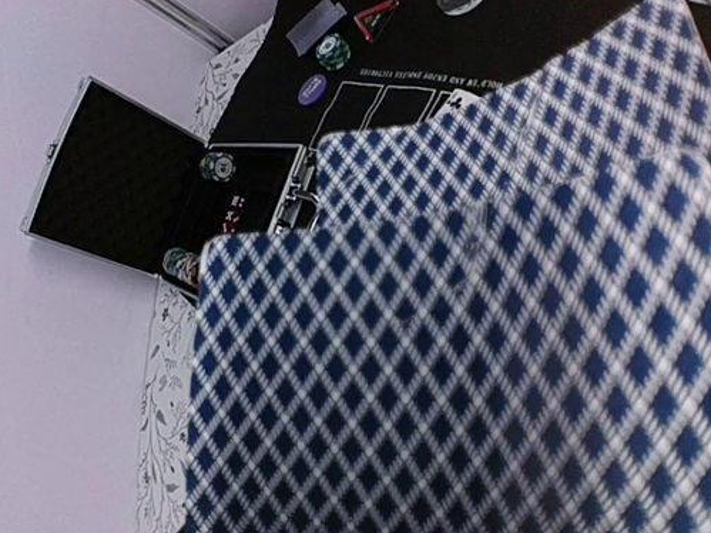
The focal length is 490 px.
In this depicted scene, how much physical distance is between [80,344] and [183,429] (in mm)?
187

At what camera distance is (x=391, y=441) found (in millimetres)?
52

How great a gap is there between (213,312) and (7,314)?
0.615 m

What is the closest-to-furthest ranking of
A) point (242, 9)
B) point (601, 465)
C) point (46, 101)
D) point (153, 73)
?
point (601, 465), point (46, 101), point (153, 73), point (242, 9)

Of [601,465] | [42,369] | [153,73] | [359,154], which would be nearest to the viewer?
[601,465]

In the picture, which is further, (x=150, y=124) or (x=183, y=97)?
(x=183, y=97)

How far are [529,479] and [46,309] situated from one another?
662 millimetres

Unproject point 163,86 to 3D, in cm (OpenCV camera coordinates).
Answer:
(-33.7, -31.3, 76.4)

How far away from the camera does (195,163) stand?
0.650m

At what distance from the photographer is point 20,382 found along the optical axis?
503 millimetres

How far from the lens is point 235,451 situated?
0.059 meters

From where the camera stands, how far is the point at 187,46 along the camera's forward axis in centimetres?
81.9

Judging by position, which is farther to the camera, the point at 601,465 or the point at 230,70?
the point at 230,70

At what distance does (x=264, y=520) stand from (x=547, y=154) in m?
0.062

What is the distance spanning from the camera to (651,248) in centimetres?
4.5

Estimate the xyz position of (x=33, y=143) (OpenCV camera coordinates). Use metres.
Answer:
(-0.451, -0.169, 0.562)

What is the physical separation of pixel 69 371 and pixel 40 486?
0.161 m

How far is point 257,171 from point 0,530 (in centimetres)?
57.2

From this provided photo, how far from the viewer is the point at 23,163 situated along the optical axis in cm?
54.9

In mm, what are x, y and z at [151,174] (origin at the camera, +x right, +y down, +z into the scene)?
(-270, -121, 598)

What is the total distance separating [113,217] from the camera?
0.567 metres

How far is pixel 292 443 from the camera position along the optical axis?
0.056 metres

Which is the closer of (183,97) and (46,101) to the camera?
(46,101)
